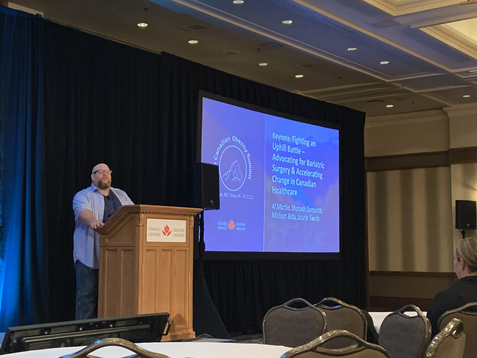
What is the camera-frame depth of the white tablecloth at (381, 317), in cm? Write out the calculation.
Opposite edges: (372, 318), (426, 318)
True size parallel to the image plane ≈ 29.7 cm
Size in pixels = 426 - 372 = 54 px
Focal length ≈ 610 px
Distance = focal length * true size / size in pixels = 610 * 29.7 / 54 = 335.5 cm
